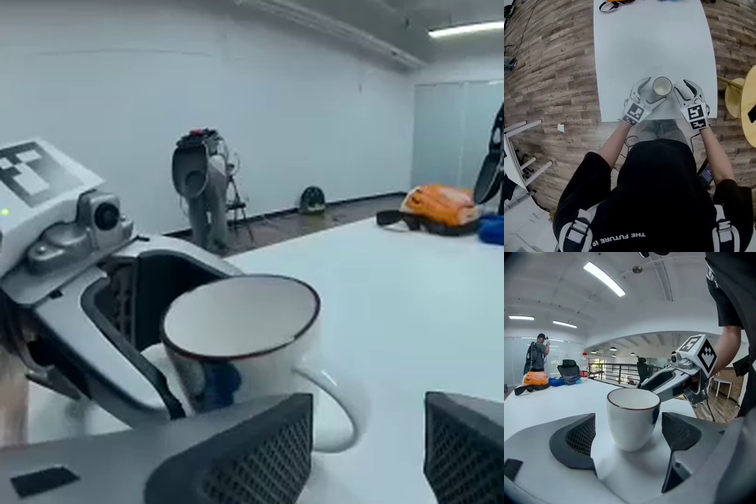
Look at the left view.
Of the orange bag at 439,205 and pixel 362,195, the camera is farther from pixel 362,195.
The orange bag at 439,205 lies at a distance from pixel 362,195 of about 16.2 feet.
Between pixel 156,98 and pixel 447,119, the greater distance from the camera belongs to pixel 447,119.
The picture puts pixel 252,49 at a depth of 11.7 feet.
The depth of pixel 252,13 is 11.1 feet.
